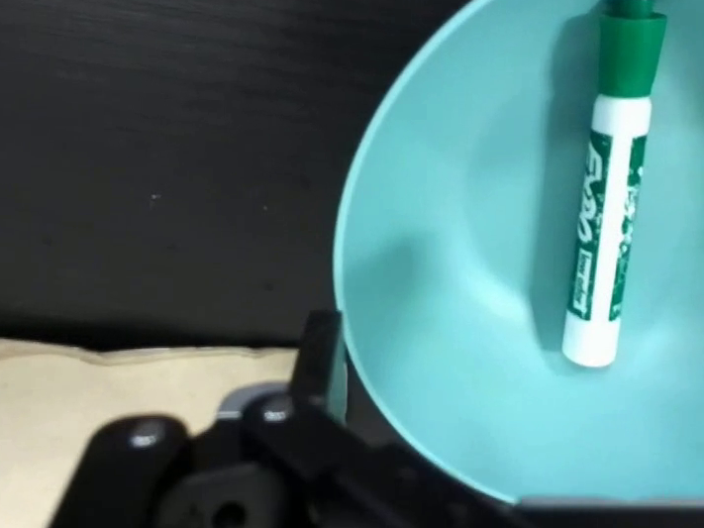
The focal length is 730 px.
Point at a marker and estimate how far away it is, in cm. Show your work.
Location: (635, 25)
Edge pixels: (584, 176), (639, 184)
Apparent size = sqrt((639 - 584)^2 + (184 - 176)^2) = 56 px
Physical size: about 1.6 cm
Depth = focal length * physical size / apparent size = 730 * 1.6 / 56 = 20.9 cm
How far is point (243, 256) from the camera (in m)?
0.253
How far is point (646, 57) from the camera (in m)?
0.199
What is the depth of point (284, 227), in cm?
24.9
